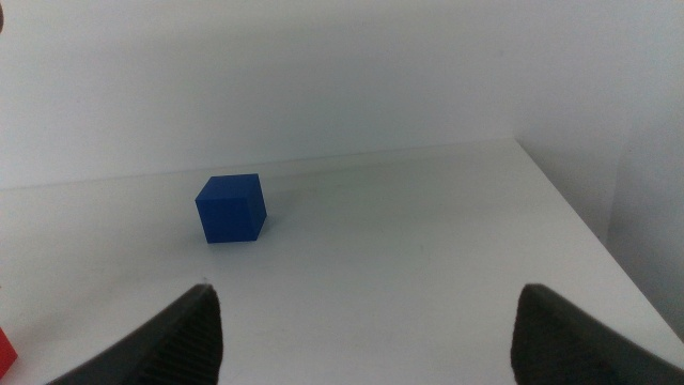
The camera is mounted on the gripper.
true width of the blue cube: 6.8 cm
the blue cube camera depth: 46.3 cm
